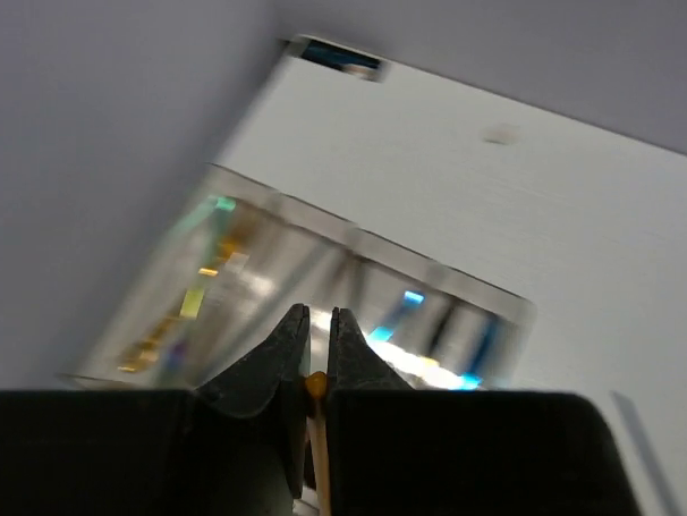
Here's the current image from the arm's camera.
<question>Looking at this photo, what's the depth of pixel (604, 217), in centimeters?</question>
<answer>~44.0 centimeters</answer>
<question>How far is pixel (289, 425) from me, looking through this camera, in centimeters?</question>
<answer>~8.1 centimeters</answer>
<question>Please tell me the depth of pixel (78, 458) as seen from the camera. In centimeters, please.</question>
<answer>~3.0 centimeters</answer>
<question>Checking: how far is pixel (170, 277) from my camera right now, in centimeters?</question>
<answer>~44.5 centimeters</answer>
